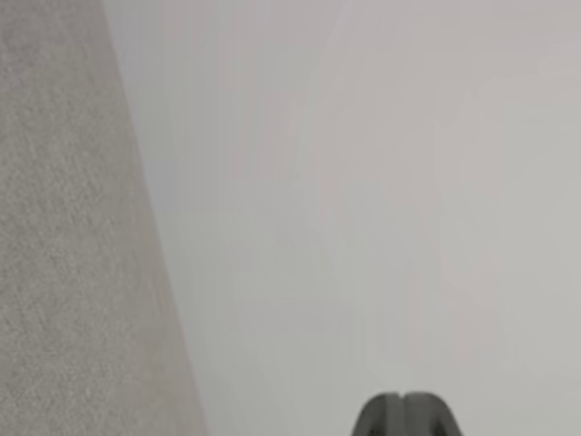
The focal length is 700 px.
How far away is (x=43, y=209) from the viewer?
0.296m

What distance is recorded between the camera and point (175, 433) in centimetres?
42.8

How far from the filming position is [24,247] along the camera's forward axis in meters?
0.279

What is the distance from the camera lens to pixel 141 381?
37.6 centimetres

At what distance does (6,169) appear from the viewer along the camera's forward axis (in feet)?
0.901

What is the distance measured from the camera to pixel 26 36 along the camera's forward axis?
30.1 cm

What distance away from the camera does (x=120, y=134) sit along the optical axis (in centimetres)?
39.5

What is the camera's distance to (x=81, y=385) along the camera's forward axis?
0.309 meters

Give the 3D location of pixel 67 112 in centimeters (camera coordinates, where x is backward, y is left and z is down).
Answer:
(-32.7, 9.4, -4.4)

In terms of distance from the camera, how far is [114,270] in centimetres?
35.8
